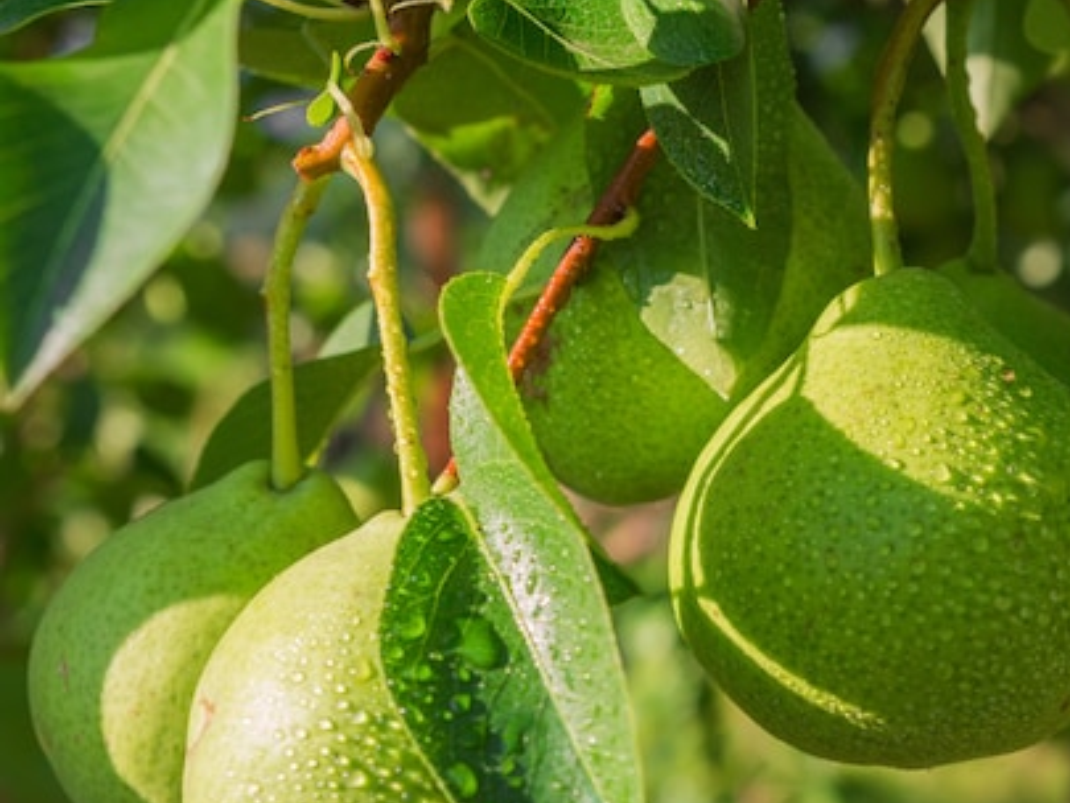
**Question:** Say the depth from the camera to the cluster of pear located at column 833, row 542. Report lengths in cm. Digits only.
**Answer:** 50.9

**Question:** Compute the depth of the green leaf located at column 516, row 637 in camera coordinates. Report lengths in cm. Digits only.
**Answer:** 46.6

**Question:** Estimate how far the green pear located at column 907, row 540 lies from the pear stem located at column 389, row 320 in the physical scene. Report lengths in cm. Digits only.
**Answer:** 9.3

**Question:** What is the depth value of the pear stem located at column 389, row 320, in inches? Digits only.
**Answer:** 20.0

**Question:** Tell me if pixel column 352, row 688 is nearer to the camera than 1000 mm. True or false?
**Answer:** true

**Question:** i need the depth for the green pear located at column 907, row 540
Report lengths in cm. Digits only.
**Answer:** 50.8

